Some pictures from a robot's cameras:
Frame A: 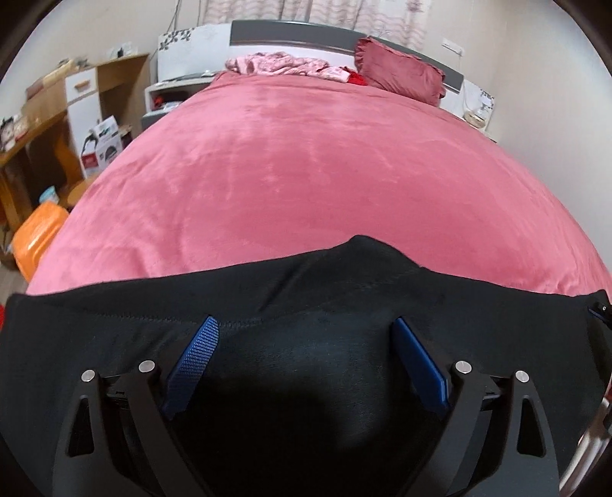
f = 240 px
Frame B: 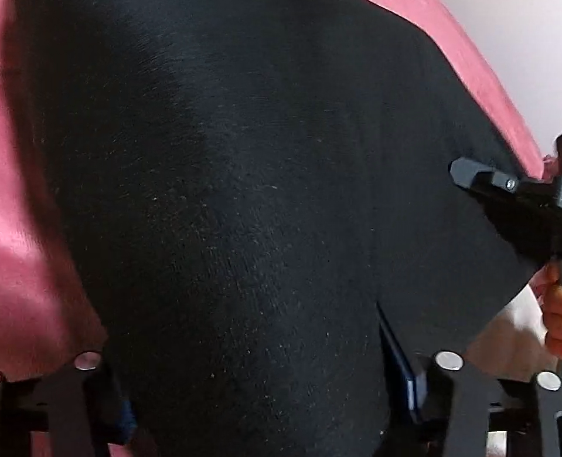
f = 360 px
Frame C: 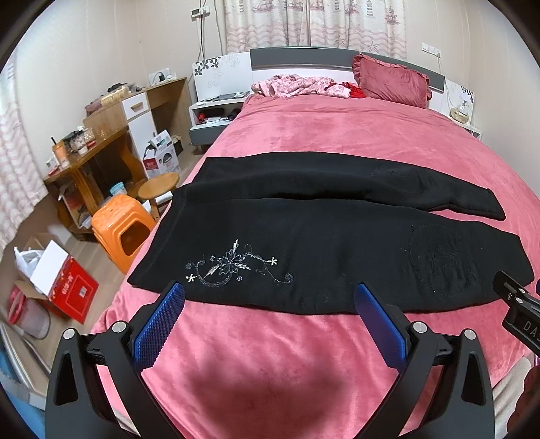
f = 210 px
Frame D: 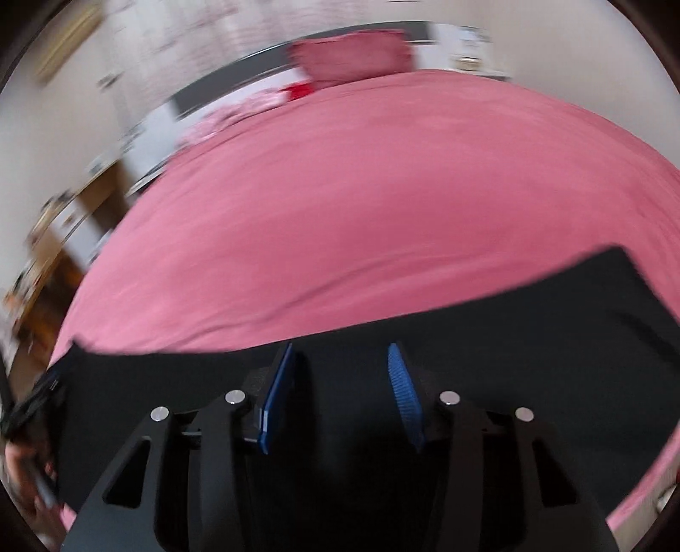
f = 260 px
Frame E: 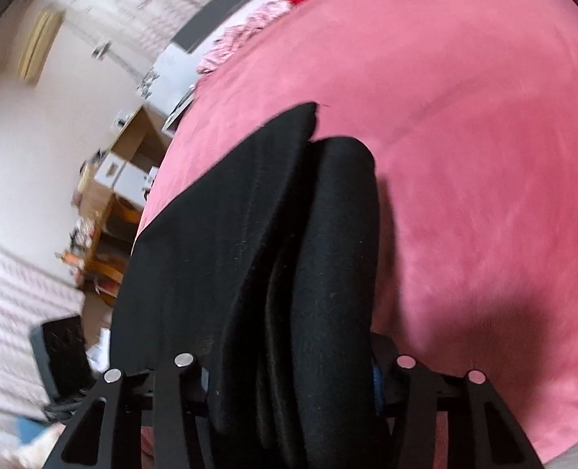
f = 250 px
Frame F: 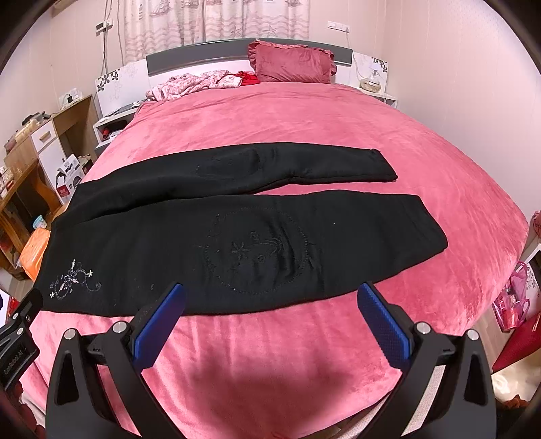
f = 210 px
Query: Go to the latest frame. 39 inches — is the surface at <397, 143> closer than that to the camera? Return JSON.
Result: {"estimate": true}
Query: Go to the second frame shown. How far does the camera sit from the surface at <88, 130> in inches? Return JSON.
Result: {"estimate_in": 3.1}
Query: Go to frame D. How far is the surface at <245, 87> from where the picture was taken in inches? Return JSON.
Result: {"estimate_in": 47.1}
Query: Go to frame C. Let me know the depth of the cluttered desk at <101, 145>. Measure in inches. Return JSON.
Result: {"estimate_in": 29.6}
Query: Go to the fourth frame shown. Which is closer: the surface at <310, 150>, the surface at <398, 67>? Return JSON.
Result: {"estimate": "surface at <310, 150>"}
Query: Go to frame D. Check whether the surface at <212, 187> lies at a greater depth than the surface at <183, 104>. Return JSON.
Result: {"estimate": false}
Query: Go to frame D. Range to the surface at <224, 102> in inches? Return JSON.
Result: {"estimate_in": 48.4}
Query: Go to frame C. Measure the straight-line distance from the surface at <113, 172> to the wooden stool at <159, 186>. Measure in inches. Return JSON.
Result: {"estimate_in": 23.1}
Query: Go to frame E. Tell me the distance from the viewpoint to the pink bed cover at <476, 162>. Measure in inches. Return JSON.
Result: {"estimate_in": 4.8}
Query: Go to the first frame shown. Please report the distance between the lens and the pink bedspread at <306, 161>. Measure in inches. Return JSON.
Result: {"estimate_in": 9.4}
